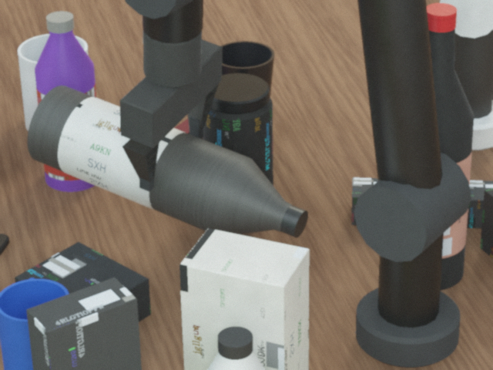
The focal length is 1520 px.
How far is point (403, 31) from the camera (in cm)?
131.8
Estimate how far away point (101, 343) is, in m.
1.28
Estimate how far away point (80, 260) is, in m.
1.55
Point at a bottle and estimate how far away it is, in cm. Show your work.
Location: (181, 171)
Endpoints: (32, 117), (305, 224)
Span in pixels = √((305 − 32)² + (224 − 117)²) = 293 px
Physical span ≈ 31.6 cm
Depth = focal length × physical span ÷ span in pixels = 1520 × 31.6 ÷ 293 = 163.9 cm
